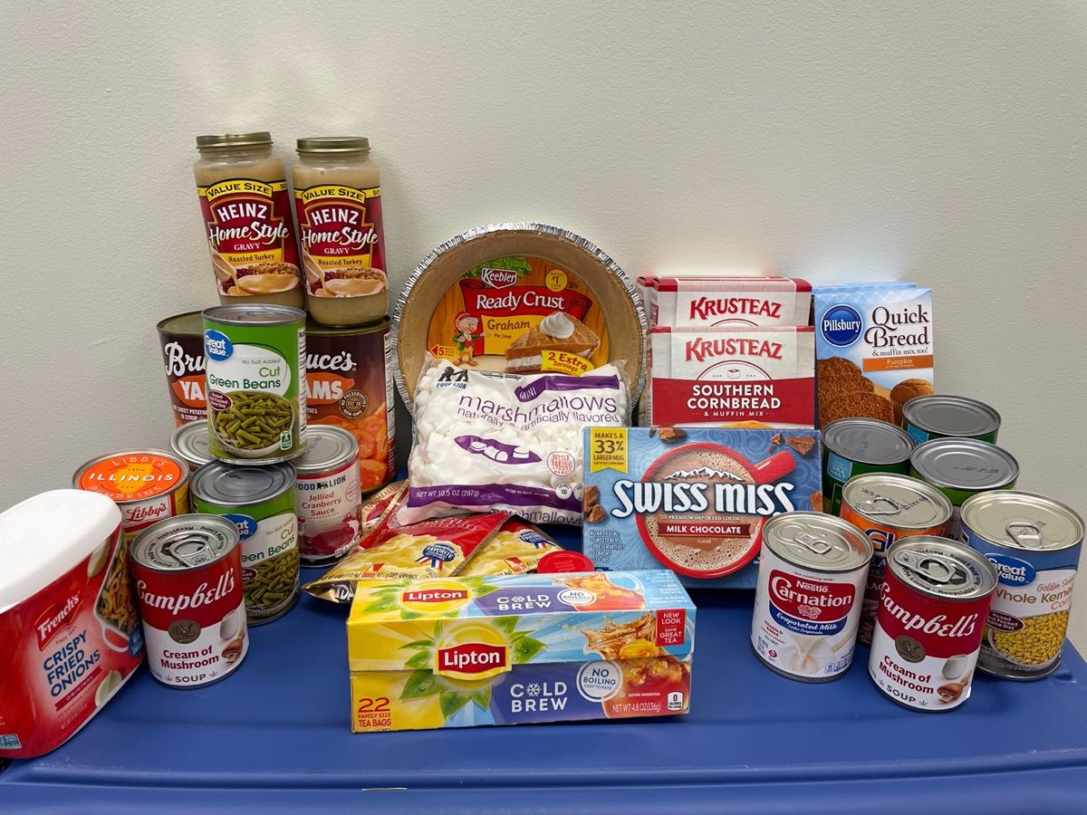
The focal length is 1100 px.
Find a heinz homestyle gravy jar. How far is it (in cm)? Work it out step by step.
Pixel: (341, 229)
Edges: (331, 138), (350, 325)
Span in the image = √((350 - 331)² + (325 - 138)²) = 188 px
Physical span ≈ 13.2 cm
Depth = focal length × physical span / span in the image = 1100 × 13.2 / 188 = 77.2 cm
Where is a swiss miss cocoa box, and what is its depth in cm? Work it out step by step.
Pixel: (692, 496)
Edges: (583, 512), (819, 479)
Span in the image = √((819 - 583)² + (512 - 479)²) = 238 px
Physical span ≈ 16.4 cm
Depth = focal length × physical span / span in the image = 1100 × 16.4 / 238 = 75.8 cm
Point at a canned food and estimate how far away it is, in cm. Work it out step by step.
Pixel: (929, 621)
Edges: (917, 708), (945, 539)
Span in the image = √((945 - 917)² + (708 - 539)²) = 171 px
Physical span ≈ 10.3 cm
Depth = focal length × physical span / span in the image = 1100 × 10.3 / 171 = 66.3 cm
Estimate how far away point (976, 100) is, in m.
0.825
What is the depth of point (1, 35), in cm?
78.8
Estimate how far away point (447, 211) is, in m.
0.846
